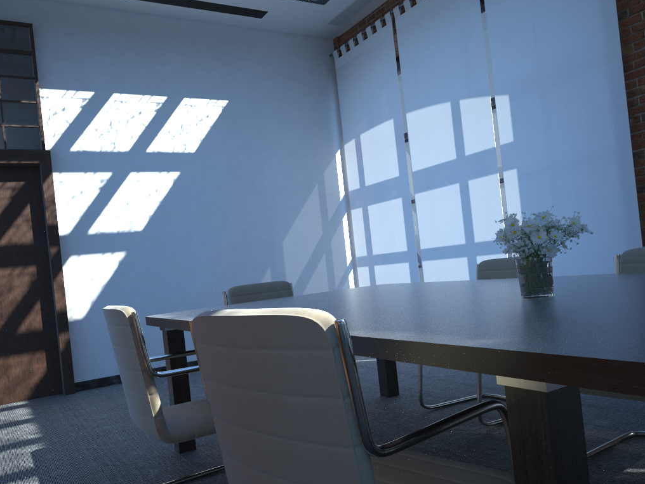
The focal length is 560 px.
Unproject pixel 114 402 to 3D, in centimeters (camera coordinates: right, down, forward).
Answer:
(-183, 141, 490)

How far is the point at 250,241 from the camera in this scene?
6761 millimetres

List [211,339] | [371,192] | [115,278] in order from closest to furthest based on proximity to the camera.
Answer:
[211,339], [115,278], [371,192]

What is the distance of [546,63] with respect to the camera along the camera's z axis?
4.80 metres

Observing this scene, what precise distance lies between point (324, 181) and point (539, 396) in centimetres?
642

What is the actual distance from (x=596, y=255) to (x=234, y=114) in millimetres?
4308

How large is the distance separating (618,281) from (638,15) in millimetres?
2921

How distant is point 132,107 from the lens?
20.3 feet

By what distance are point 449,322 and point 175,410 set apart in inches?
62.9

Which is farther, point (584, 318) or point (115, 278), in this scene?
point (115, 278)

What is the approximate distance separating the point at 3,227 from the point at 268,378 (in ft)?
17.4

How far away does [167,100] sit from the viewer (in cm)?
640

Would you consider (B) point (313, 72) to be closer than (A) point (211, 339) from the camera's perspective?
No

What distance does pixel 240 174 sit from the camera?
6.78 meters

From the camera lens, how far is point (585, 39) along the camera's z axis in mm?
4492

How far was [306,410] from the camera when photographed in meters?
1.08

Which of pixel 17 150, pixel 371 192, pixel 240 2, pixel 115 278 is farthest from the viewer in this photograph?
pixel 371 192

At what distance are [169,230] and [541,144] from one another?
3914mm

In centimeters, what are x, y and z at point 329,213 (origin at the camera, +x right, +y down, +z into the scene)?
(10, -37, 737)

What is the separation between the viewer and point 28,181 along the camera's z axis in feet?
18.5

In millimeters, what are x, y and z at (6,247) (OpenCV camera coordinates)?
(-3085, 53, 5489)

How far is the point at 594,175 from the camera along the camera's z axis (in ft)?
14.7
